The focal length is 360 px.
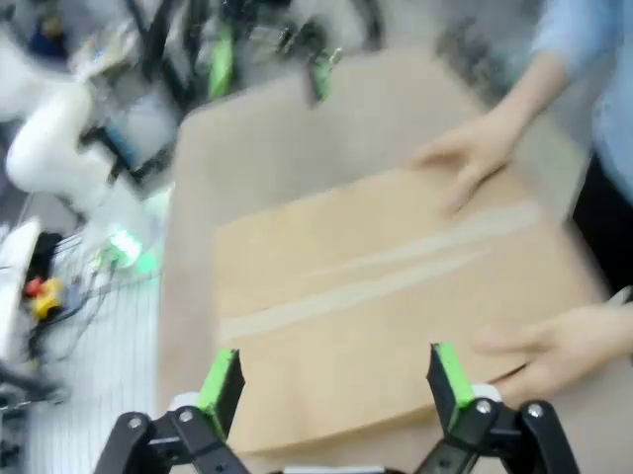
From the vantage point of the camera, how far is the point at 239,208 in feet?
1.91

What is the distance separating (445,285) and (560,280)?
0.369 ft

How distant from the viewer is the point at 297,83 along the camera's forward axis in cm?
75.6

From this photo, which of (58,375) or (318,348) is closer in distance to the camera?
(318,348)

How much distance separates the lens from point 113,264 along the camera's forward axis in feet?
2.50

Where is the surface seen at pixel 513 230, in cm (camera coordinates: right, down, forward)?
(19.8, -1.7, 31.3)

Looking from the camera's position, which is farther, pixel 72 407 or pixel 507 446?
pixel 72 407

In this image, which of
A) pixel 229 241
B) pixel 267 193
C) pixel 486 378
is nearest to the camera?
pixel 486 378

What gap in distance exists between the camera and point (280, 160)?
2.014 ft

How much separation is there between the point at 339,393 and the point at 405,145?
38.8 cm

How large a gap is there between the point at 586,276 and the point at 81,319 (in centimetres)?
95.3

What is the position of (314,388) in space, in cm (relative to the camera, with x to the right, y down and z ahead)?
(0.3, 12.1, 29.3)

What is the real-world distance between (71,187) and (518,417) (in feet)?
2.51

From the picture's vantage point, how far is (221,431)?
0.10 m

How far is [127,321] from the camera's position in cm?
70.4

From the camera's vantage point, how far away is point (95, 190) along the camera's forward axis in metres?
0.65

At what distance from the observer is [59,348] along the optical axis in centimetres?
70.6

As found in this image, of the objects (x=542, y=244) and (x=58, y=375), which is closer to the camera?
(x=542, y=244)

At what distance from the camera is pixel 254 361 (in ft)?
1.06

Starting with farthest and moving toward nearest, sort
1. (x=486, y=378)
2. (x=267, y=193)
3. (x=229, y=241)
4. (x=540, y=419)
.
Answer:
1. (x=267, y=193)
2. (x=229, y=241)
3. (x=486, y=378)
4. (x=540, y=419)

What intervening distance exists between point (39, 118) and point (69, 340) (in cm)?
51.3

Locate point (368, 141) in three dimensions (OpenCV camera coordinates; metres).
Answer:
(0.093, -0.171, 0.558)

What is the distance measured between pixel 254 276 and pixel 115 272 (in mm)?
564
